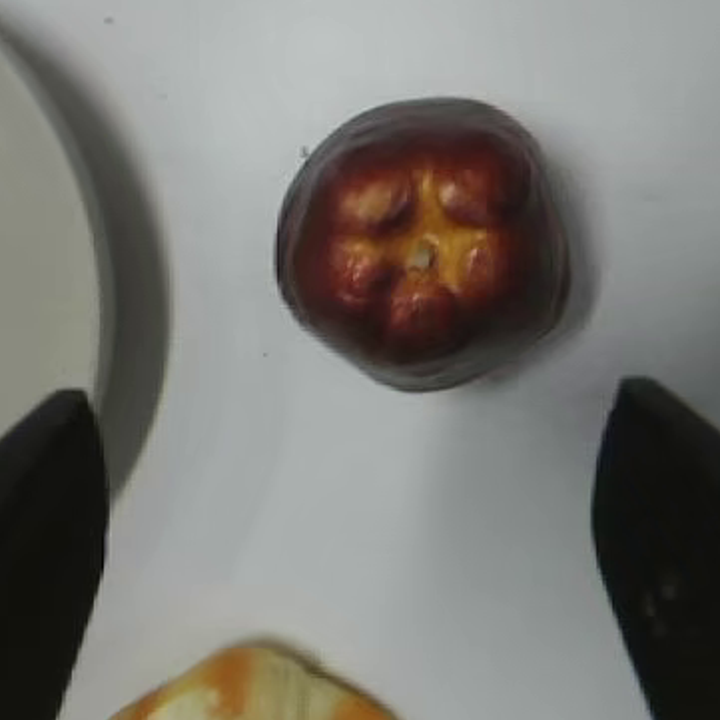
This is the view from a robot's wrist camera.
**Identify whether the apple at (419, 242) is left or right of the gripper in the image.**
right

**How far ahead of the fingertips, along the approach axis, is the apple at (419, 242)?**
7.8 cm

